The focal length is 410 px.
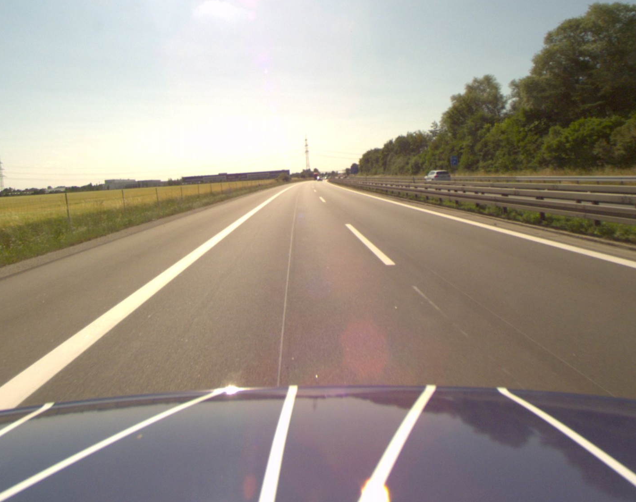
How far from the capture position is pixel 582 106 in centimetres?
3916

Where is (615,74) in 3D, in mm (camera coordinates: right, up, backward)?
(26499, 15870, -36057)

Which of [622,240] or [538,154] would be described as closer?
[622,240]

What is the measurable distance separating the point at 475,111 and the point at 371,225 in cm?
6591

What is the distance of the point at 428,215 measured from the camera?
50.7 ft

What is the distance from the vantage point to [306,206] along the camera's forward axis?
854 inches

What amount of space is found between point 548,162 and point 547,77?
1086cm

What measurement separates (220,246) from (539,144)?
45.0 metres

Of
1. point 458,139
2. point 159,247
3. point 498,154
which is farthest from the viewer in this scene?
point 458,139

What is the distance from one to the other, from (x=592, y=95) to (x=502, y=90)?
1604 inches

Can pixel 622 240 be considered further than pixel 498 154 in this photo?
No

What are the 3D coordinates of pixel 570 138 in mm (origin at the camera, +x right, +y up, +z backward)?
(23121, 10473, -37777)

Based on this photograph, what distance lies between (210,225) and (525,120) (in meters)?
46.6

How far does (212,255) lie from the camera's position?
9.01 m

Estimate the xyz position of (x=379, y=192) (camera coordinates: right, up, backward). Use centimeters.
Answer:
(483, 484, -3317)

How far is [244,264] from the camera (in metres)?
7.99

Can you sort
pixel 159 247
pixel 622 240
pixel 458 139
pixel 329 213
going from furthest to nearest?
pixel 458 139 → pixel 329 213 → pixel 159 247 → pixel 622 240

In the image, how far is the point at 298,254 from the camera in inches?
347

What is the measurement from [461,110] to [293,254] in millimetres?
71790

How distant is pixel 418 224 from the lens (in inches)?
511

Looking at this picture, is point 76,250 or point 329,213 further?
point 329,213

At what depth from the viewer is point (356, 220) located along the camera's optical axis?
47.7 ft

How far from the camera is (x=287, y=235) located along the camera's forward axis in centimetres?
1133
